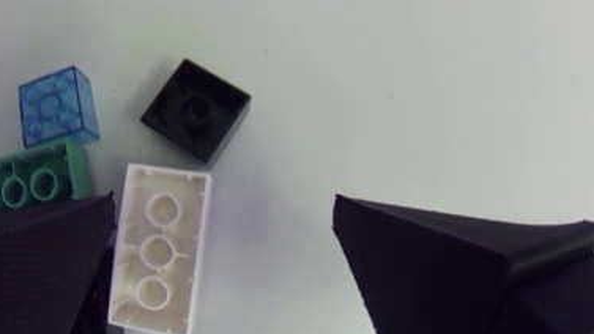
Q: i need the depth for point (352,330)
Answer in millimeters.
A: Estimated at 149 mm.
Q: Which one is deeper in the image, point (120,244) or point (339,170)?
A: Point (339,170) is more distant.
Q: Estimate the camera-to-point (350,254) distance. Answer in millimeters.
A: Roughly 110 mm.
